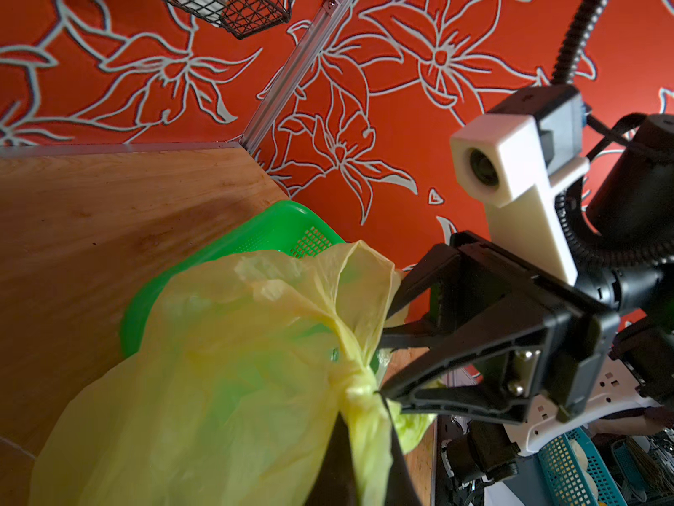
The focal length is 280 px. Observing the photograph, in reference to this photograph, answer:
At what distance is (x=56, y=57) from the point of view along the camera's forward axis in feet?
1.154

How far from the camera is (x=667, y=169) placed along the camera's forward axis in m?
0.123

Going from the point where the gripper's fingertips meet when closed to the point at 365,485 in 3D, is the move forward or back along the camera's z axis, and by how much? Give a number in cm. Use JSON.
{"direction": "back", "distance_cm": 3.6}

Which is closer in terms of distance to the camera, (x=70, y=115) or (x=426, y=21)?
(x=70, y=115)

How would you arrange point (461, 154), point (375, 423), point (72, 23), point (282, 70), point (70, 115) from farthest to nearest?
1. point (282, 70)
2. point (70, 115)
3. point (72, 23)
4. point (461, 154)
5. point (375, 423)

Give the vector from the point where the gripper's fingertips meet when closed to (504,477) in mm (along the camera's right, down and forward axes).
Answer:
(251, 278, 325)

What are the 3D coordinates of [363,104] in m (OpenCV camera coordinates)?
(0.064, -0.320, 0.642)

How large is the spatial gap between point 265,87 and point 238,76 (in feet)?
0.318

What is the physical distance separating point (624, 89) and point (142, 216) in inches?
32.89

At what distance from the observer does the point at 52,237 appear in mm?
344

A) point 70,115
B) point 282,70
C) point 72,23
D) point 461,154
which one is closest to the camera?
point 461,154

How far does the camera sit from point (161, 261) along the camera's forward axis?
406 millimetres

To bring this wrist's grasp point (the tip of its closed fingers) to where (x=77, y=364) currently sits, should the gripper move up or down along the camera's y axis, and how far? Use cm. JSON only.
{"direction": "down", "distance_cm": 4.8}

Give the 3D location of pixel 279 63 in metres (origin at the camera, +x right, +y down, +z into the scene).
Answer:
(-0.123, -0.390, 0.628)

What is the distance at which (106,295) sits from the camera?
13.46 inches

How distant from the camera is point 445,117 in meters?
0.590

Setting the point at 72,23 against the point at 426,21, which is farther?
the point at 426,21

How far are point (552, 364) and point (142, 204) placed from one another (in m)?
0.509

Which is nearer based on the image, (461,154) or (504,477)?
(461,154)

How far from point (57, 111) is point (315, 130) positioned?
445 millimetres

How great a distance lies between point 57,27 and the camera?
13.07 inches

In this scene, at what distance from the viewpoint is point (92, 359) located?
0.991 ft

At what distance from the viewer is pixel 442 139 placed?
606 millimetres

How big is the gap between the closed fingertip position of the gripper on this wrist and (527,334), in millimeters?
87

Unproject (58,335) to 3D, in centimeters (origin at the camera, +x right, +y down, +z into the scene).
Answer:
(-25.7, 7.1, 29.7)

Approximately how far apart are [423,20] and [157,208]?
23.28 inches

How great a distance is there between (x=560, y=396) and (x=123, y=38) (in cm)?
56.0
